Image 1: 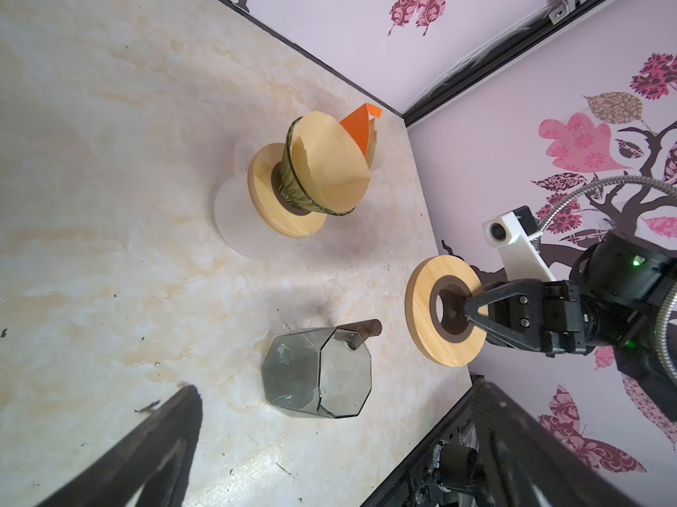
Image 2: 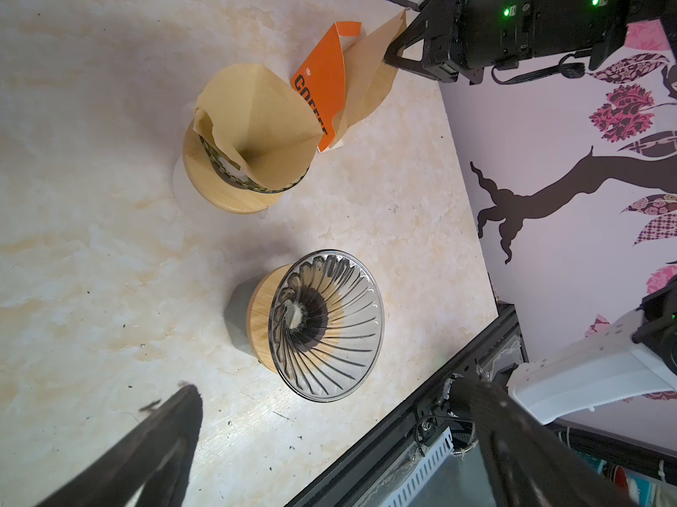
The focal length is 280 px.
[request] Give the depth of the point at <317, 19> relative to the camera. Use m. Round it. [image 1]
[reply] 0.54 m.
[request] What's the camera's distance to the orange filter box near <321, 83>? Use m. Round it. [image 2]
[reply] 0.39 m.
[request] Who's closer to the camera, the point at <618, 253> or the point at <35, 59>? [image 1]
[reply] The point at <35, 59>.
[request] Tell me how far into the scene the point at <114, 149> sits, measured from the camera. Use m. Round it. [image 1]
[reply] 0.28 m.
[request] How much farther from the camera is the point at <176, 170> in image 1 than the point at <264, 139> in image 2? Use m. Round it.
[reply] 0.05 m.
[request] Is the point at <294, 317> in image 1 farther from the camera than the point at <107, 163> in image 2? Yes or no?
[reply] Yes.
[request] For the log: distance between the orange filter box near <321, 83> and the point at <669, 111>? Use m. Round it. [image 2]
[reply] 0.56 m.
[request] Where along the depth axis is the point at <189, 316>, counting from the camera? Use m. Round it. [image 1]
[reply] 0.29 m.
